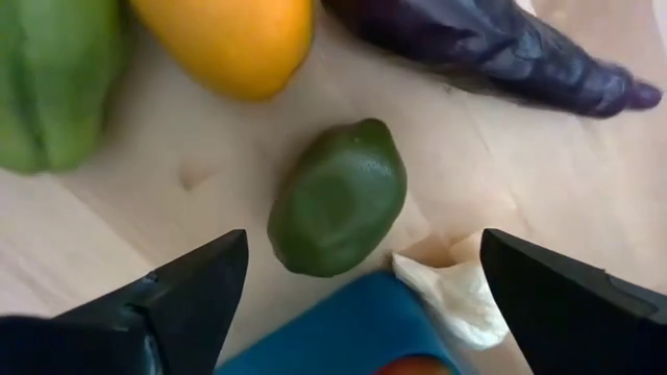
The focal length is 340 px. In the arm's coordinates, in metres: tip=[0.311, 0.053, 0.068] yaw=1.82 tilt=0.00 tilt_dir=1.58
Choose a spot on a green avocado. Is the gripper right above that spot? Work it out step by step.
Green avocado: at (341, 198)
Going straight down, the gripper lands at: (356, 208)
Gap right in the image ≈ -0.006 m
Gap up in the image ≈ 0.004 m
Image right, in the arm's axes = (cos(yaw), sin(yaw)) = (cos(1.82), sin(1.82)) = (-0.247, 0.969)
Image up, in the arm's axes = (-sin(yaw), cos(yaw)) = (-0.969, -0.247)
Move = gap right × image right + gap up × image up = -0.006 × (-0.247, 0.969) + 0.004 × (-0.969, -0.247) = (-0.002, -0.007) m
Goal = tip + move = (0.311, 0.053) + (-0.002, -0.007) = (0.309, 0.046) m
Distance to move = √((-0.002)² + (-0.007)²) = 0.007 m
Lined up (within 0.02 m)? 0.007 < 0.02, so yes
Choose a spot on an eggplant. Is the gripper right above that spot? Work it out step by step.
Eggplant: at (483, 36)
Going straight down, the gripper lands at: (356, 208)
Gap right in the image ≈ 0.045 m
Gap up in the image ≈ 0.065 m
Image right, in the arm's axes = (cos(yaw), sin(yaw)) = (cos(1.82), sin(1.82)) = (-0.247, 0.969)
Image up, in the arm's axes = (-sin(yaw), cos(yaw)) = (-0.969, -0.247)
Move = gap right × image right + gap up × image up = 0.045 × (-0.247, 0.969) + 0.065 × (-0.969, -0.247) = (-0.074, 0.028) m
Goal = tip + move = (0.311, 0.053) + (-0.074, 0.028) = (0.237, 0.081) m
Distance to move = √((-0.074)² + 0.028²) = 0.079 m
Lined up (within 0.02 m)? 0.079 ≥ 0.02, so no
